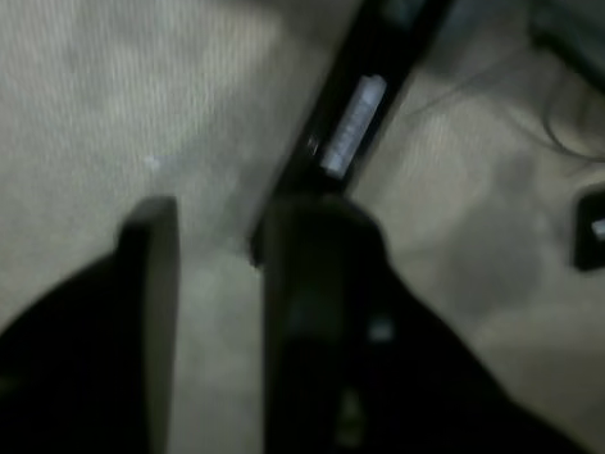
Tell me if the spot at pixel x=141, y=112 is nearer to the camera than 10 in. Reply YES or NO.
NO
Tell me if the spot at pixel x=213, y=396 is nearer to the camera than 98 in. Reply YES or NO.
YES
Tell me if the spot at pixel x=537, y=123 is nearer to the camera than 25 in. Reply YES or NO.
NO
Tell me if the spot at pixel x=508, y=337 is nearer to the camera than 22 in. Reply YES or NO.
NO
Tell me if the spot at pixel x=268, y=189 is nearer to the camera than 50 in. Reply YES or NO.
YES
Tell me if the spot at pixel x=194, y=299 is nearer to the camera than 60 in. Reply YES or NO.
YES
